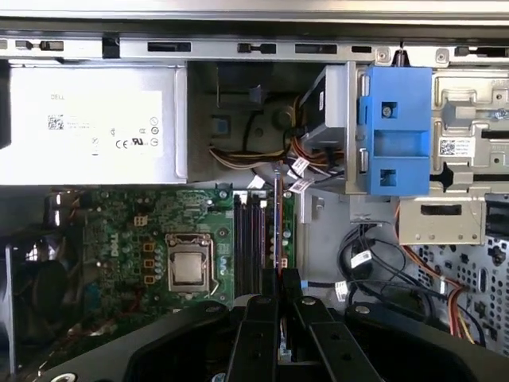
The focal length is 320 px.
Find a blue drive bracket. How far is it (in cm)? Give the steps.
Pixel: (394, 113)
Opposite edges: (395, 67), (395, 195)
Size in pixels = 195 - 67 = 128 px
Real size ~ 8.1 cm
Distance from the camera = focal length * real size / size in pixels = 320 * 8.1 / 128 = 20.2 cm
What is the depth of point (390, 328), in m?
0.096
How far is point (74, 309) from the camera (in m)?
0.291
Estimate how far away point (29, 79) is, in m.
0.203
